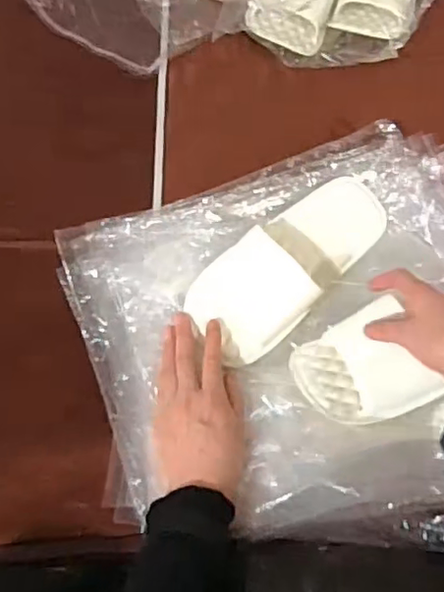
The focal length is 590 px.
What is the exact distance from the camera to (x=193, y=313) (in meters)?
0.59

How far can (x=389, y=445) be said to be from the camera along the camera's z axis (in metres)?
0.50

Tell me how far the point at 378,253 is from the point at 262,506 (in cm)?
27.5

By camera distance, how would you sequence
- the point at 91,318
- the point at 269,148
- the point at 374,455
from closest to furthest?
the point at 374,455, the point at 91,318, the point at 269,148

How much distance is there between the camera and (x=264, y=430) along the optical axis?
0.53m

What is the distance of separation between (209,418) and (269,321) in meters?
0.11

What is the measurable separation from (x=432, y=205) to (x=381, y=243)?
2.78 inches

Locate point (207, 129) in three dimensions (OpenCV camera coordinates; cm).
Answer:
(-1.5, -20.8, 73.3)

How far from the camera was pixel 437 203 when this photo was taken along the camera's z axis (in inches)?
24.16

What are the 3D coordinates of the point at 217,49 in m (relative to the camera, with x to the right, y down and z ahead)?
(-0.004, -0.331, 0.788)

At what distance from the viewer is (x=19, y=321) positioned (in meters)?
0.72

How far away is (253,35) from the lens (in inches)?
30.71

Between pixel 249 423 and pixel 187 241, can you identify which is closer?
pixel 249 423

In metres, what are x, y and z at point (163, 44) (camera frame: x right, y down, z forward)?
(-0.078, -0.347, 0.816)

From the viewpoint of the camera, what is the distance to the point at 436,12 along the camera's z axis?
2.634ft

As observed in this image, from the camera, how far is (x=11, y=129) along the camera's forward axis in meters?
0.82

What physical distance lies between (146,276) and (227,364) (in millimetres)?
121

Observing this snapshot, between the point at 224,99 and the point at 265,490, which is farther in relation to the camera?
the point at 224,99

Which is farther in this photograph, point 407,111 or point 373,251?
point 407,111

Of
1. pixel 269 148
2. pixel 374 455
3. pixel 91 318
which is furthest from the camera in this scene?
pixel 269 148

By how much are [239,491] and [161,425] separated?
8.9cm

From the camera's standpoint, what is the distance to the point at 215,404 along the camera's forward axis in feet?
1.73

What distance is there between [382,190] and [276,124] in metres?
0.19
